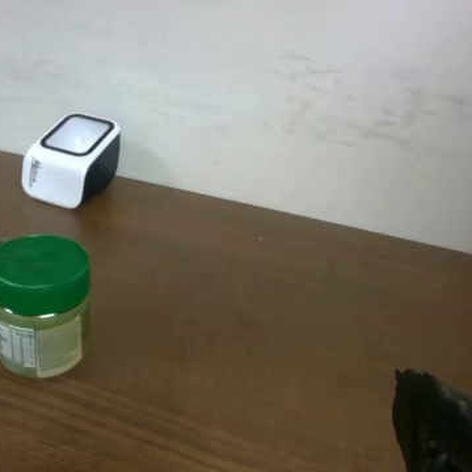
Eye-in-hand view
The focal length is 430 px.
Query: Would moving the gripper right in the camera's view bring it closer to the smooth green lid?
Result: no
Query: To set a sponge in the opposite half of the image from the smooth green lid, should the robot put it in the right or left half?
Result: right
